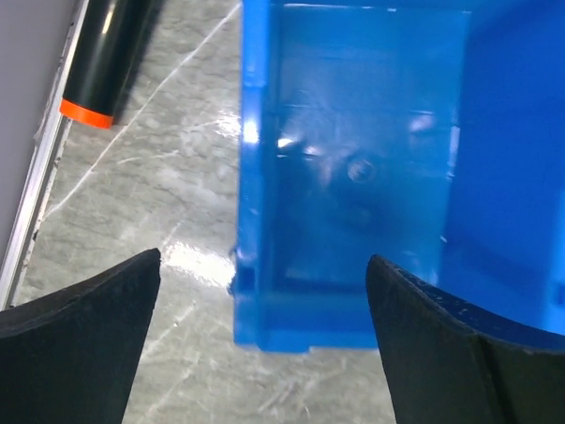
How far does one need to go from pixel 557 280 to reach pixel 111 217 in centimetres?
27.6

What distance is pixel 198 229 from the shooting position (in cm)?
27.4

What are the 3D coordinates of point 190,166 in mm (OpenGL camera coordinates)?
(-67, 33, -267)

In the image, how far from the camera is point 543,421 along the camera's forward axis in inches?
2.17

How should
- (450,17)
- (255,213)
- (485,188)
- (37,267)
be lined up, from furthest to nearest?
1. (37,267)
2. (450,17)
3. (485,188)
4. (255,213)

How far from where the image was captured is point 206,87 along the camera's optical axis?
0.849ft

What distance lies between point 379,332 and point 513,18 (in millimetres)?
193

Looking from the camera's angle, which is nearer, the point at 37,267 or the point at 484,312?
the point at 484,312

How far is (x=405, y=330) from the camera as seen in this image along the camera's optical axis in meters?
0.103

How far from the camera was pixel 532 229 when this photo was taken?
0.581 feet

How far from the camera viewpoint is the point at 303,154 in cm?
26.3

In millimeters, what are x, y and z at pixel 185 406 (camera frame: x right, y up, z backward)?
(-79, -160, -297)

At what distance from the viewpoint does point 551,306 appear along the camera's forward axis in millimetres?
166

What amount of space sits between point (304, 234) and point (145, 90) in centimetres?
15.3

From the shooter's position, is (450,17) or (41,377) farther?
(450,17)

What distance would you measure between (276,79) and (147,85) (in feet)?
0.302

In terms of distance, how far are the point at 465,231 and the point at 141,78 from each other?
245 millimetres

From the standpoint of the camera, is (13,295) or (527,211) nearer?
(527,211)

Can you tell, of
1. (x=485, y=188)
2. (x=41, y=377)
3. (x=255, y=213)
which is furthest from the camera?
(x=485, y=188)

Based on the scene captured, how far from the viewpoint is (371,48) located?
253mm

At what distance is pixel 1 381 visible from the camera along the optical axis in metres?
0.063

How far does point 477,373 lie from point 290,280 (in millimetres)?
213

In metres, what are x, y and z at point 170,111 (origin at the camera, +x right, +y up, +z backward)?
(-0.080, 0.072, -0.261)
